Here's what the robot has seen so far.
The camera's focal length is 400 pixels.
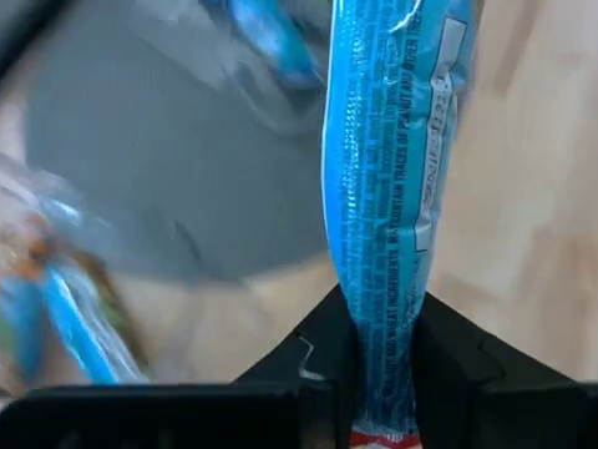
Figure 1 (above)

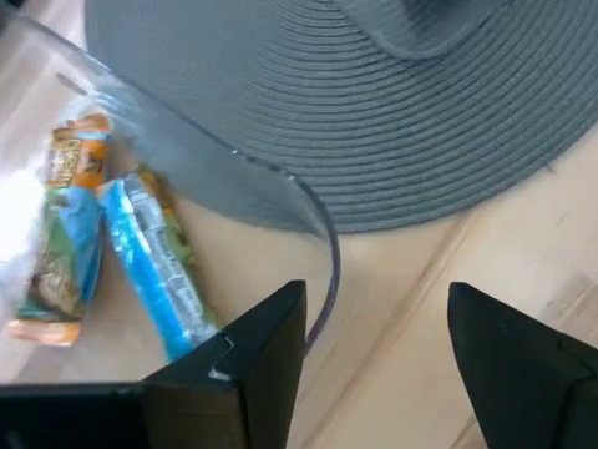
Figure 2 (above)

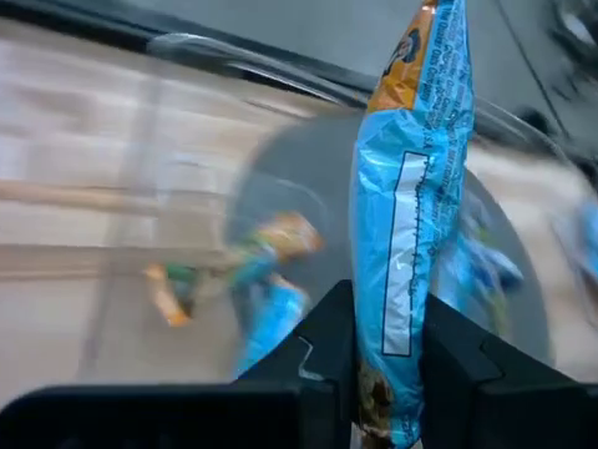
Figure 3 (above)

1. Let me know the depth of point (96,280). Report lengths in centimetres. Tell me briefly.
Somewhere near 26.9 cm.
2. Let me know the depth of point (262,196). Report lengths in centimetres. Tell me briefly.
Maybe 35.0 cm.
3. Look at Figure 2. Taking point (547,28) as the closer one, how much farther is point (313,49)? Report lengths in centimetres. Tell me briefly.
It's 4.0 cm deeper.
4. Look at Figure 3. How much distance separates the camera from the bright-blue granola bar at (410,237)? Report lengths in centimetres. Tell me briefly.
The bright-blue granola bar at (410,237) sits about 7.9 cm away.
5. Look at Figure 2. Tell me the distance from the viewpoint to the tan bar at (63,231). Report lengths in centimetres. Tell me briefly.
Somewhere near 23.8 cm.
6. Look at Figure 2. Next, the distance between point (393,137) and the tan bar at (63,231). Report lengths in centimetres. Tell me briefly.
That's roughly 19.0 cm.
